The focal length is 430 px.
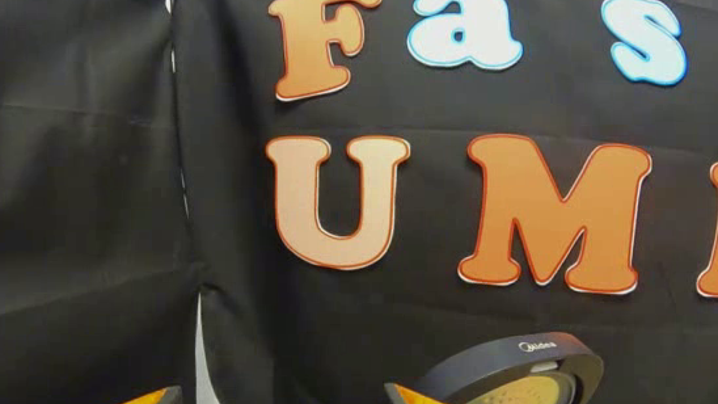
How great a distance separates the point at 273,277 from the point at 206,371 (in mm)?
362

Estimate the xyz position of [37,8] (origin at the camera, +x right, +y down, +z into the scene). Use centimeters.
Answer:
(-59.4, -45.2, 55.2)

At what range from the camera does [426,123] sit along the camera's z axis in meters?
0.81

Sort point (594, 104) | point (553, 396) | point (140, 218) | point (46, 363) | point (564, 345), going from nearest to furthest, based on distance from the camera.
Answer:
point (564, 345) < point (553, 396) < point (46, 363) < point (594, 104) < point (140, 218)

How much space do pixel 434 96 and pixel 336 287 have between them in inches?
19.83

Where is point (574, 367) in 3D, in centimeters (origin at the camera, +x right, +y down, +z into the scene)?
(20.3, 16.1, 31.6)

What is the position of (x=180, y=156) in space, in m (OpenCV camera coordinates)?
(-0.449, -0.136, 0.985)

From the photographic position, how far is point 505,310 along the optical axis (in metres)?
0.77

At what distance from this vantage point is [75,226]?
63.6 centimetres

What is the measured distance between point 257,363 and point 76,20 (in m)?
1.06

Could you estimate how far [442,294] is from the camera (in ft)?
2.65

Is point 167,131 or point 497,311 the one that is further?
point 167,131

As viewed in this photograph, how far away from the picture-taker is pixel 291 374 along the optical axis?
100.7cm

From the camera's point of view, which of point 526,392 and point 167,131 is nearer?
point 526,392

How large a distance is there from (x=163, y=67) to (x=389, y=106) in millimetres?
598

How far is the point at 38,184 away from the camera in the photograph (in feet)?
1.85

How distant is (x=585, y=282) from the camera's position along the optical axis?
0.71 metres

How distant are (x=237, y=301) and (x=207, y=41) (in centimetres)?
77.6

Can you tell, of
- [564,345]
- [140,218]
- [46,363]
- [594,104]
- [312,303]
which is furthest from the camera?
[312,303]

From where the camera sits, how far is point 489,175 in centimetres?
76.4

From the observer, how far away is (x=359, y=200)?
858 millimetres

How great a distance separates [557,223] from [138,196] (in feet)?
2.82

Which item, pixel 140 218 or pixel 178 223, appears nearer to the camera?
pixel 140 218
